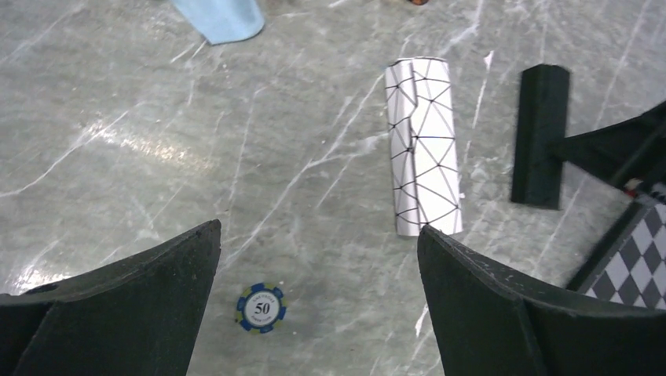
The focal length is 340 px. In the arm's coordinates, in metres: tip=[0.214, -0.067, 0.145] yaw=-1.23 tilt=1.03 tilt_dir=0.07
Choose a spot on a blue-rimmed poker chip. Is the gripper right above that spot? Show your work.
Blue-rimmed poker chip: pixel (261, 308)
Where the gripper would land: (253, 224)
Offset right in the picture ≈ 0.009 m
Offset up in the picture ≈ -0.067 m
Picture right, in the arm's axes = (cos(yaw), sin(yaw)) = (cos(-1.23), sin(-1.23)) = (0.334, -0.942)
Picture up, in the arm's axes = (-sin(yaw), cos(yaw)) = (0.942, 0.334)
Move = offset right × picture right + offset up × picture up = 0.009 × (0.334, -0.942) + (-0.067) × (0.942, 0.334) = (-0.060, -0.031) m
Target = tip + move = (0.214, -0.067) + (-0.060, -0.031) = (0.154, -0.098) m
Length of the move = √((-0.060)² + (-0.031)²) = 0.068 m
Lined up (within 0.02 m)? 0.068 ≥ 0.02, so no
